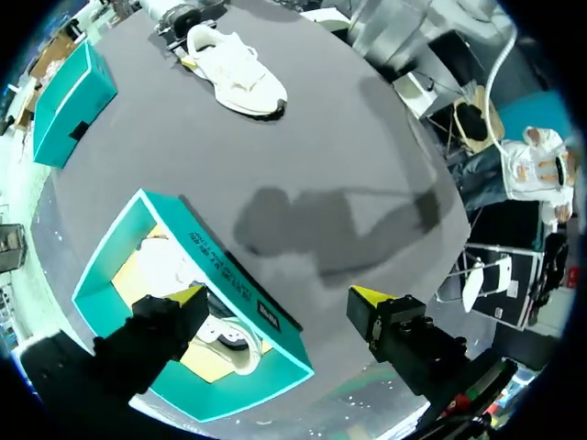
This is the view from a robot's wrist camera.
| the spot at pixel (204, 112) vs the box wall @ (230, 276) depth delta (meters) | 0.052 |
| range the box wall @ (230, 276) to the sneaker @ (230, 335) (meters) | 0.125 |
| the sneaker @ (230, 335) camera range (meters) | 0.301 |
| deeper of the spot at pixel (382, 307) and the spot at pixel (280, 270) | spot at pixel (280, 270) |
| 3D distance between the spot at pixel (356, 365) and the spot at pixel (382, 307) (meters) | 0.517 |
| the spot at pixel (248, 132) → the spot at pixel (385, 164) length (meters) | 0.315 |
